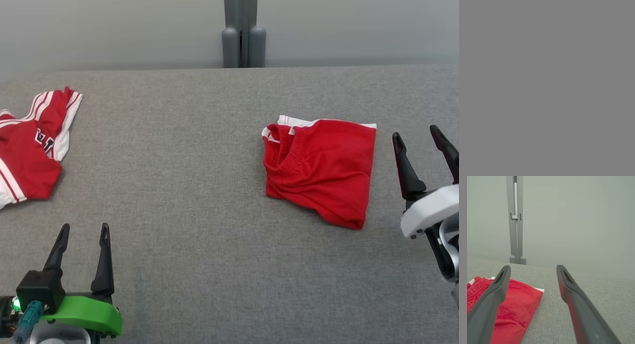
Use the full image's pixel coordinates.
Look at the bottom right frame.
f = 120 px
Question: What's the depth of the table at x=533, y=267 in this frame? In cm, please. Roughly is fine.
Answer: ~42 cm

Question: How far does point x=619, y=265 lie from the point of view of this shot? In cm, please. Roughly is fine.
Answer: ~75 cm

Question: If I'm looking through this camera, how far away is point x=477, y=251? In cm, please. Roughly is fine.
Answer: ~71 cm

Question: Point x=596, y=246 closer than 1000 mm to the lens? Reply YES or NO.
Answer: YES

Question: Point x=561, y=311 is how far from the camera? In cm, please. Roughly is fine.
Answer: ~26 cm

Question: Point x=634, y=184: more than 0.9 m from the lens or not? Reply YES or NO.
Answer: NO

